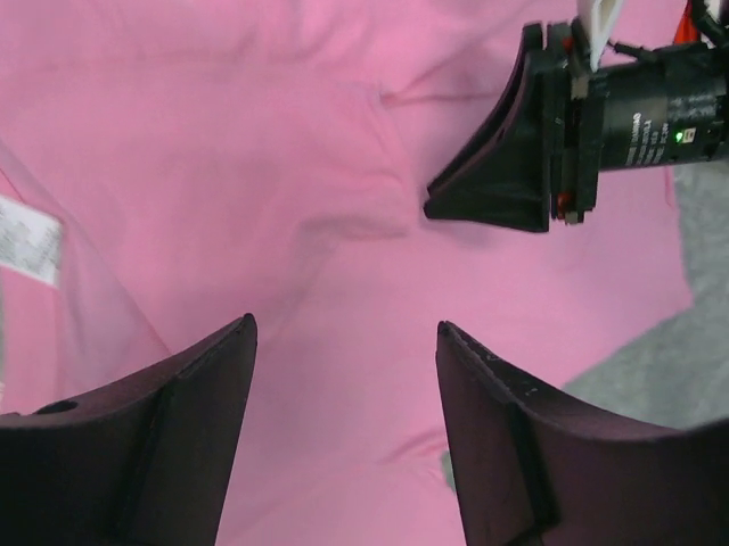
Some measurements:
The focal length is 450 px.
How far forward of the tool tip is the pink cloth seen at 234,156, along the tool axis?
Options: 6.2 cm | 13.6 cm | 29.8 cm | 2.9 cm
13.6 cm
Should you shift left or right to be lined up with the pink cloth seen at 234,156?
Options: right | left
left
How far do the arm's fingertips sit from the white tag seen at 29,232?
Options: 30.8 cm | 17.1 cm
17.1 cm
